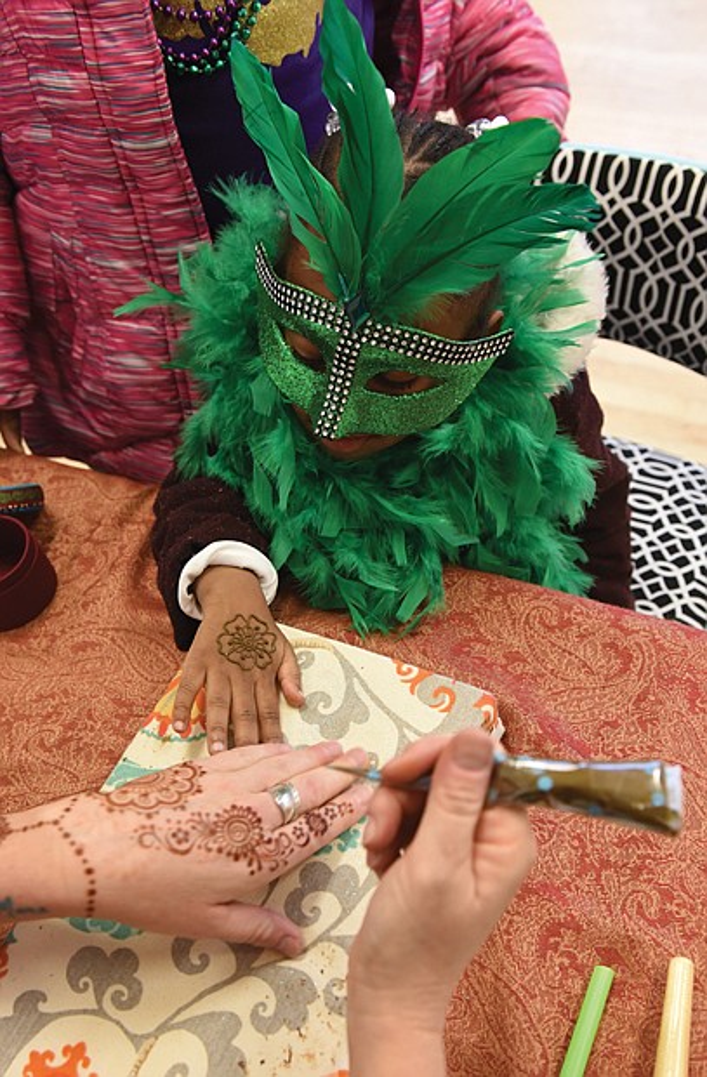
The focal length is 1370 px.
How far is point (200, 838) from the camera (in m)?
0.699
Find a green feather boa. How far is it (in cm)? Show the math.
Location: (403, 487)
Edges: (185, 344), (581, 549)
Span in pixels = sqrt((581 - 185)^2 + (549 - 344)^2) = 446 px
True span: about 28.8 cm
Distance from the camera = focal length * true span / span in pixels = 1370 * 28.8 / 446 = 88.5 cm
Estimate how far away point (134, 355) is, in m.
1.012
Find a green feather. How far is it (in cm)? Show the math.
Location: (297, 176)
Edges: (235, 46), (353, 292)
Span in pixels = sqrt((353 - 235)^2 + (292 - 46)^2) = 273 px
True span: about 15.1 cm
Distance from the camera = focal length * true span / span in pixels = 1370 * 15.1 / 273 = 75.8 cm
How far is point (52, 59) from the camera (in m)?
0.847
